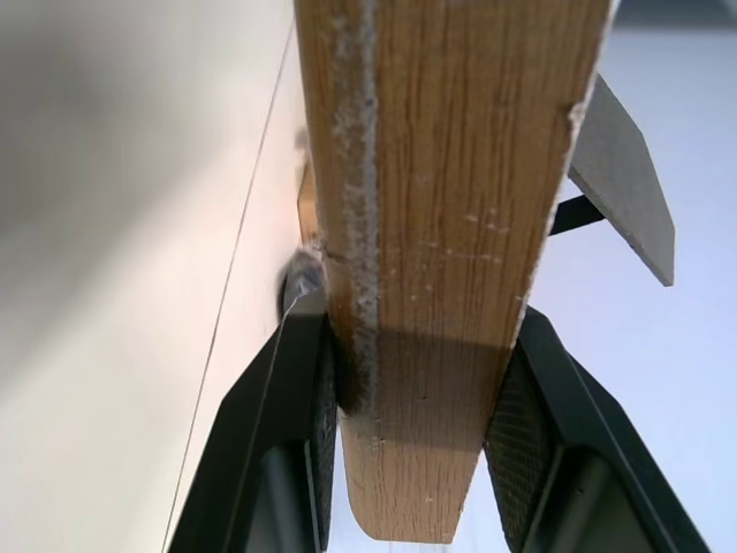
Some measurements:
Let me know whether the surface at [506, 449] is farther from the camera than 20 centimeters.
no
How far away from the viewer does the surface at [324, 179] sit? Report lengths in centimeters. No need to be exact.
6 centimeters
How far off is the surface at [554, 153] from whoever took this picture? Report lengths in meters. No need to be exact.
0.06 meters
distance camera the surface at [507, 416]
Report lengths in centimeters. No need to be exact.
7 centimeters
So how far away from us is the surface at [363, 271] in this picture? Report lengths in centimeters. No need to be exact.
6 centimeters
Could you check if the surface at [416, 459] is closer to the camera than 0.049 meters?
no
